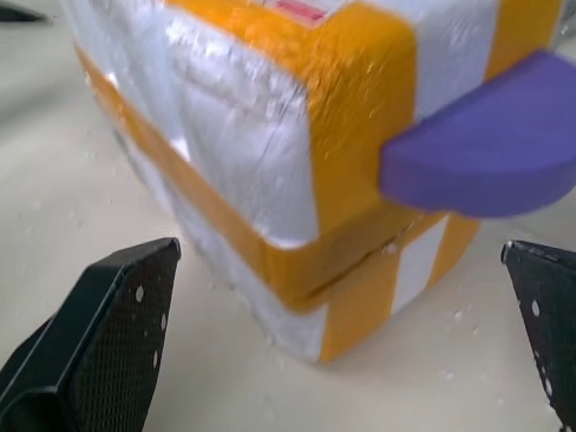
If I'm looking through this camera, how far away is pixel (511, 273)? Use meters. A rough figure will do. 0.10
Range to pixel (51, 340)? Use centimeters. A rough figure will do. 6
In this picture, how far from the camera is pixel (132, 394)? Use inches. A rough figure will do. 3
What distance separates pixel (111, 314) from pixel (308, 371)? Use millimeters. 235
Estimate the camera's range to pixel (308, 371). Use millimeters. 283
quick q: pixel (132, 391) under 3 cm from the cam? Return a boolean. False
